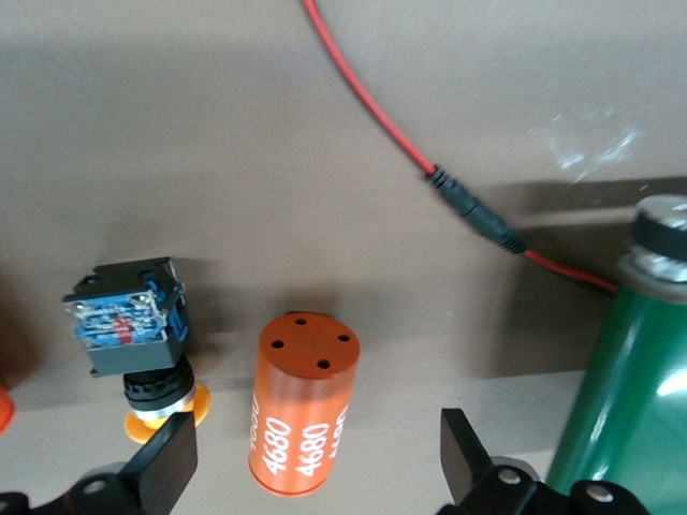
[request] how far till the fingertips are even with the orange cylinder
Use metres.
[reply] 0.014 metres
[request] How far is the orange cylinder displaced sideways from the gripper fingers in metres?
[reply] 0.008 metres to the left
